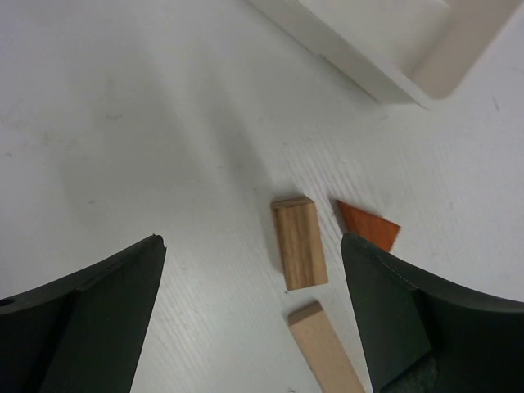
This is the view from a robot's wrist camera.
Quick check: is the pale bar at column 327, row 348 more than 80 millimetres away from the fingertips on the gripper, as the crow flies? (Y/N)
Y
For moving the darker tan bar at column 299, row 242 to the pale bar at column 327, row 348, state the direction in the image: up or down.
Down
fingertips to the left of the darker tan bar at column 299, row 242? (Y/N)
Y
